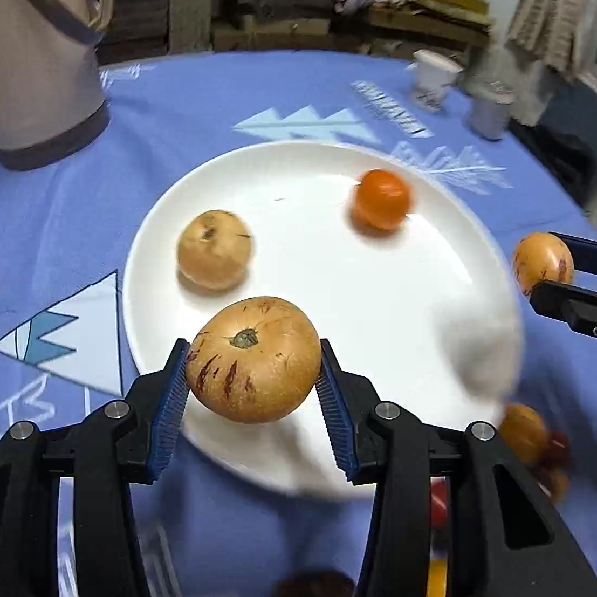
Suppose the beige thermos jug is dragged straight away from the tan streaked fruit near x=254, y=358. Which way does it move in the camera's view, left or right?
left
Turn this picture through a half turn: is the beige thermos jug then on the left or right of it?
right
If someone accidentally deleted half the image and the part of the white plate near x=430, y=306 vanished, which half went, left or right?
right
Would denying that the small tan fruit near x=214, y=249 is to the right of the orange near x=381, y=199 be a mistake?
no
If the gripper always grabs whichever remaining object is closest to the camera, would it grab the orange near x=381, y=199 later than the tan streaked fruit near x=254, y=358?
yes
